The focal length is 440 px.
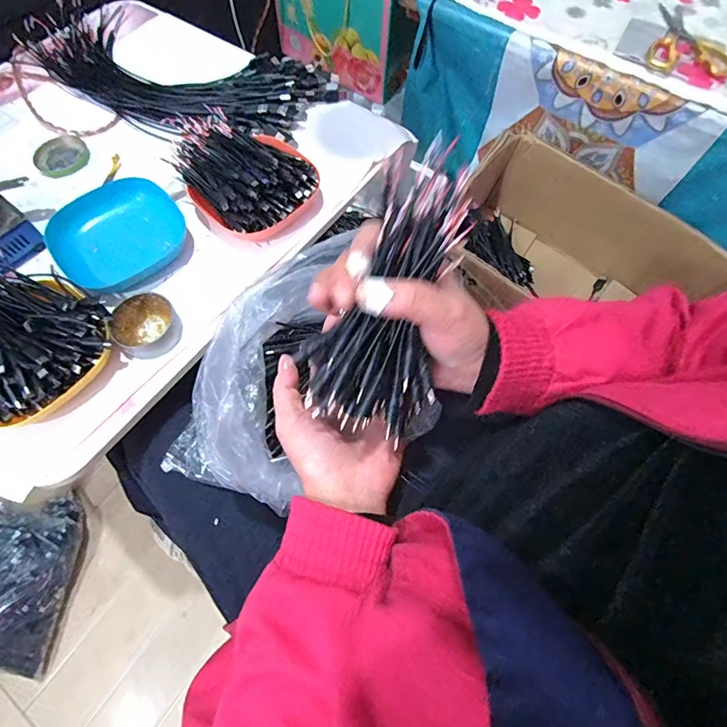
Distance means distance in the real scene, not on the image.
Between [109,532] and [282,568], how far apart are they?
0.737 m

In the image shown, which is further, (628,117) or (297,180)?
(628,117)

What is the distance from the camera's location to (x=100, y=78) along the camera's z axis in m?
0.585

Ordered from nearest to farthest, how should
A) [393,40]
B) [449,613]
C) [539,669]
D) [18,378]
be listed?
1. [539,669]
2. [449,613]
3. [18,378]
4. [393,40]

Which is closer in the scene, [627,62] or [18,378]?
[18,378]

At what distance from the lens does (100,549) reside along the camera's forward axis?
2.700 ft

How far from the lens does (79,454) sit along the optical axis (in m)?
0.407

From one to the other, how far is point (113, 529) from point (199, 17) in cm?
103.5

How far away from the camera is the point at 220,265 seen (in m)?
0.492

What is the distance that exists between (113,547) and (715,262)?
1150 millimetres

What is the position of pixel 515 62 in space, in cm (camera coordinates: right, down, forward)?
(23.6, -46.8, 67.0)

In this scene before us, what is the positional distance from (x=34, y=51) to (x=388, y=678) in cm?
88.6

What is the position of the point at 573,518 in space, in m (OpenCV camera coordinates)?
(0.098, 0.071, 0.216)

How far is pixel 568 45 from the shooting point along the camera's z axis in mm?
640

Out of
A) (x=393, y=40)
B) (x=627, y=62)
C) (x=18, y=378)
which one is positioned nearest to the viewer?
(x=18, y=378)

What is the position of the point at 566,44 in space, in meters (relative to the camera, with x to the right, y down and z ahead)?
(0.300, -0.474, 0.641)

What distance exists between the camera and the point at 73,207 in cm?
48.3

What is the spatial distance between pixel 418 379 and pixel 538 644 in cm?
14.9

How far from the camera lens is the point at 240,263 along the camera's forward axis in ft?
1.614

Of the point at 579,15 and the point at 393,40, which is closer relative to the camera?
the point at 579,15

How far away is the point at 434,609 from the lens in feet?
0.708

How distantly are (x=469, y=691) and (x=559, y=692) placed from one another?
3.5 centimetres

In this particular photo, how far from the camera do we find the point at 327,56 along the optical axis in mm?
984
